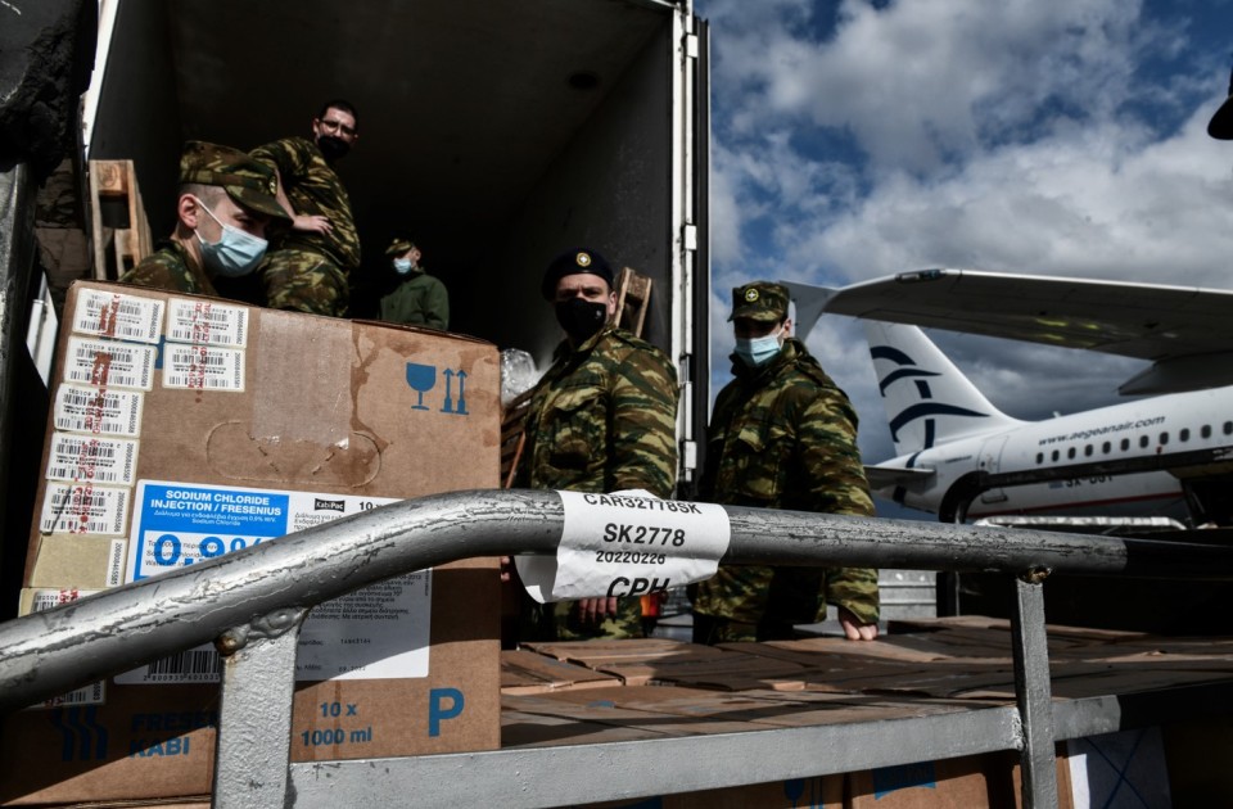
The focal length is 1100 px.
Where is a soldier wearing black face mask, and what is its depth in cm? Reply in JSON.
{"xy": [595, 429], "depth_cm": 298.8}
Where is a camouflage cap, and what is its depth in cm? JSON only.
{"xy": [233, 176], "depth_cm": 213.5}
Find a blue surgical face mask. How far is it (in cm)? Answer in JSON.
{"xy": [231, 249], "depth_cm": 214.8}
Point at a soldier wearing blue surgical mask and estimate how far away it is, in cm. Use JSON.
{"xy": [782, 471], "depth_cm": 315.3}
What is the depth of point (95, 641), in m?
1.129
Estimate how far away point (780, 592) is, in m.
3.104
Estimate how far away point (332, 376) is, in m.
1.394
